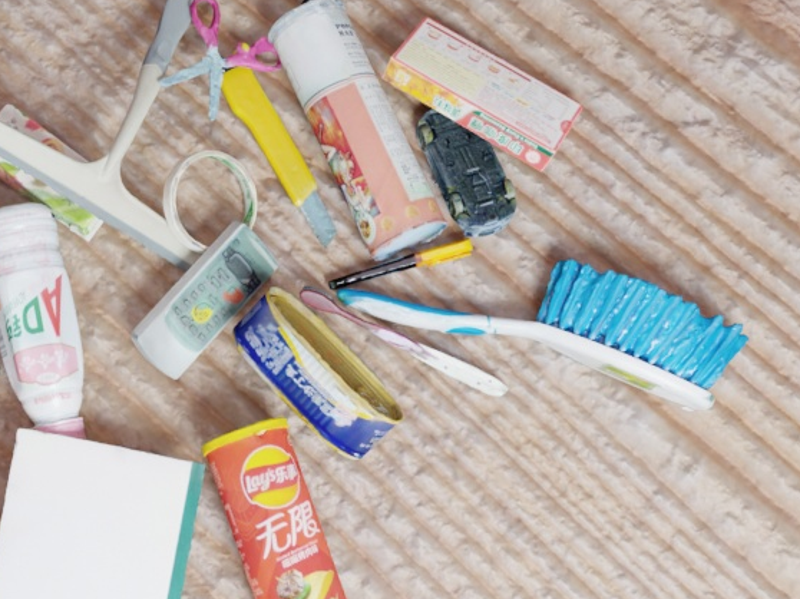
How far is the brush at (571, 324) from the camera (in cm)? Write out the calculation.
Edge pixels: (337, 293), (714, 402)
Actual span parallel to the image plane ≈ 31.8 cm
Span in pixels = √((714 - 337)² + (402 - 293)²) = 392 px
Focal length ≈ 1320 px
Depth = focal length · actual span / span in pixels = 1320 · 31.8 / 392 = 107.1 cm
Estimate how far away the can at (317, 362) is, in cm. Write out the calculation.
Edge pixels: (249, 309), (380, 439)
Actual span parallel to the image plane ≈ 14.7 cm
Span in pixels = √((380 - 249)² + (439 - 309)²) = 185 px
Depth = focal length · actual span / span in pixels = 1320 · 14.7 / 185 = 104.9 cm
